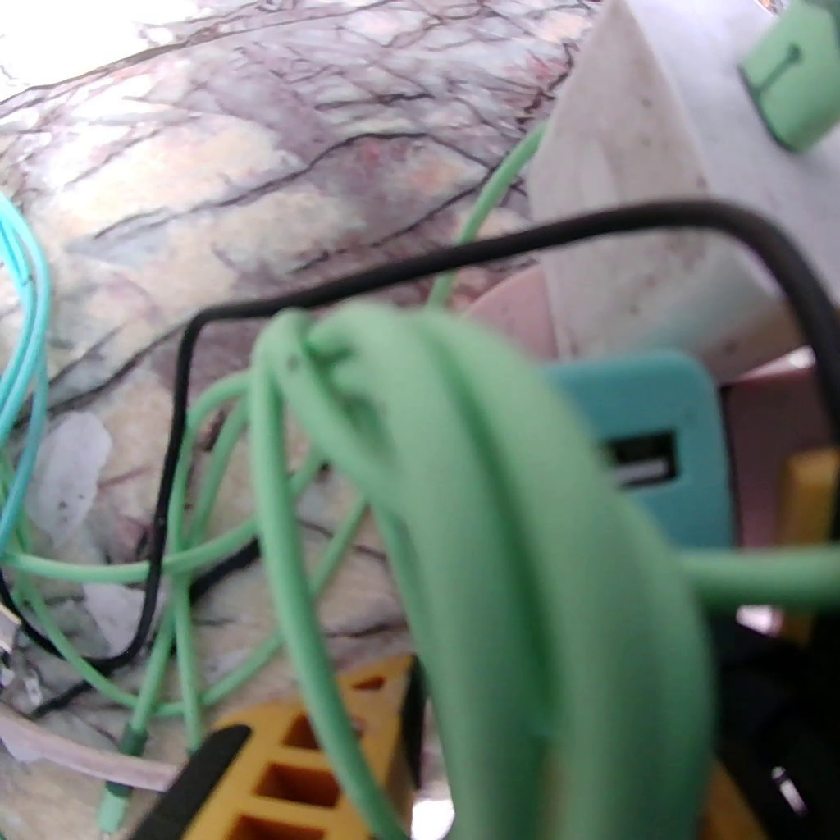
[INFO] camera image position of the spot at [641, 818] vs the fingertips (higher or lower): lower
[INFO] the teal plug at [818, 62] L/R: right
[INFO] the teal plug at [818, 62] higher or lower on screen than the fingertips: higher
